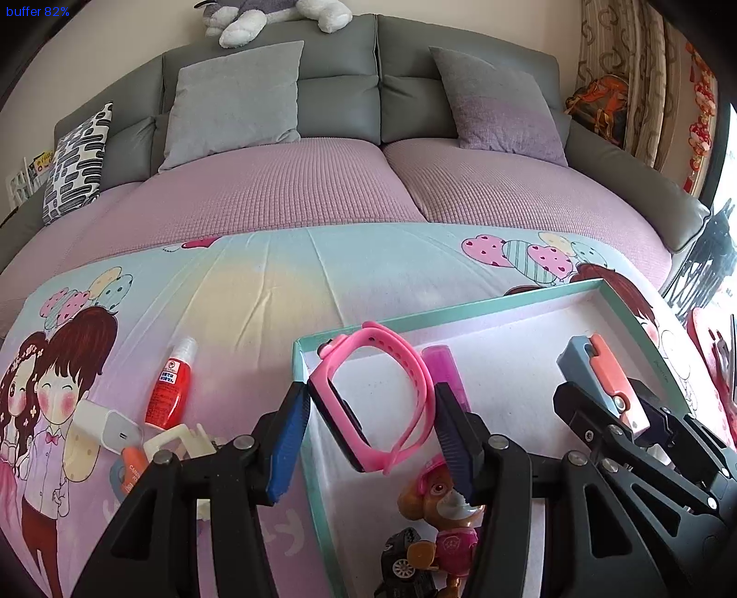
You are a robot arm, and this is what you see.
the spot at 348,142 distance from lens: 64.5 cm
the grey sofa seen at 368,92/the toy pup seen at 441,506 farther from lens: the grey sofa
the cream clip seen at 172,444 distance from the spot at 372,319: 16.2 cm
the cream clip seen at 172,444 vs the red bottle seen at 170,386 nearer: the cream clip
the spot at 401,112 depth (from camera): 68.4 cm
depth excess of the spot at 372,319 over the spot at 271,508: 8.9 cm
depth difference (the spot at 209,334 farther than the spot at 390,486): 6.6 cm
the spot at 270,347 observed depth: 19.4 cm
